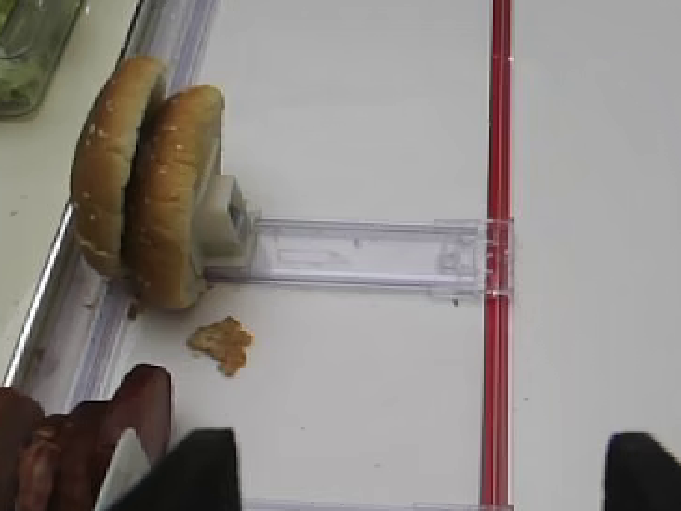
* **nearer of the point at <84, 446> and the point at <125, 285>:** The point at <84, 446>.
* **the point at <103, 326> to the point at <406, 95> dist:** 18 cm.
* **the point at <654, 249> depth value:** 39 cm.
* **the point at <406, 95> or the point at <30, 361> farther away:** The point at <406, 95>.
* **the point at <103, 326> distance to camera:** 39 cm.
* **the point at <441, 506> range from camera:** 34 cm.
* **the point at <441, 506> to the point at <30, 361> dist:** 17 cm.
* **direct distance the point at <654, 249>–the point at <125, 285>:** 22 cm.
